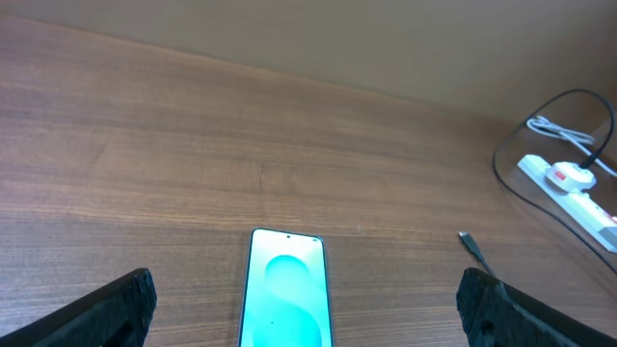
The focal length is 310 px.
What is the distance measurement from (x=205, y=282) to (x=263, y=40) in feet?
1.469

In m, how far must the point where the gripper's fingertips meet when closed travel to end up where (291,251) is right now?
0.189

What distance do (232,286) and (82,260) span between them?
111 mm

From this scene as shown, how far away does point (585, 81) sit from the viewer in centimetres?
75.3

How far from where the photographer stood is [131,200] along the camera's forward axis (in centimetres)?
28.0

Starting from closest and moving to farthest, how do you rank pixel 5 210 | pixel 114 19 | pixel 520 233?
pixel 5 210, pixel 520 233, pixel 114 19

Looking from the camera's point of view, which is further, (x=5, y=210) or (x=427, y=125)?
(x=427, y=125)

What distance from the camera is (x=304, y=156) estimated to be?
412mm

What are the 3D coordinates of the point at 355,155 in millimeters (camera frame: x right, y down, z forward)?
(66, -26, 451)

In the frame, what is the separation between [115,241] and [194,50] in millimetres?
404

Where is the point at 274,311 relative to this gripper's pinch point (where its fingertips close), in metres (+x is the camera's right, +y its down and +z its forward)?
(-0.026, 0.070, 0.139)

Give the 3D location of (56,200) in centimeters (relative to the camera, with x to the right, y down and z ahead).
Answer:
(-21.2, 2.2, 25.8)

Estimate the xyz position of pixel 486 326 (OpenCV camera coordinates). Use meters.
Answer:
(0.047, 0.041, 0.083)

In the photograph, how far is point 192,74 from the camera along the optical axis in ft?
1.601

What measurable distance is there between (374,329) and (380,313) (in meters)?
0.016

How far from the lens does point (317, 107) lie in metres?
0.531

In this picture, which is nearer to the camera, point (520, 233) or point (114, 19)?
point (520, 233)

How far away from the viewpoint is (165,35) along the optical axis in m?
0.519

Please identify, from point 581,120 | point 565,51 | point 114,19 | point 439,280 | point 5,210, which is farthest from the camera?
point 581,120

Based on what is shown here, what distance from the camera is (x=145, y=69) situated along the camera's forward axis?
458mm

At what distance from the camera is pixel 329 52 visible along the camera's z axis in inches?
23.24

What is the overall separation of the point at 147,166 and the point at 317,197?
0.597ft

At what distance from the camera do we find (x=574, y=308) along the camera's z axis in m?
0.345

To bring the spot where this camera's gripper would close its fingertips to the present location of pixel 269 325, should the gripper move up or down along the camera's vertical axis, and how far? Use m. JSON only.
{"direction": "down", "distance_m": 0.076}

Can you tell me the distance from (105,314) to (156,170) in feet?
0.887

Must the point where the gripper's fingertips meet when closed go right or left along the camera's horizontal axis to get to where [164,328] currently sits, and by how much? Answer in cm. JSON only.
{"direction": "left", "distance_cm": 9.8}

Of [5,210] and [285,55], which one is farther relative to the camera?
[285,55]
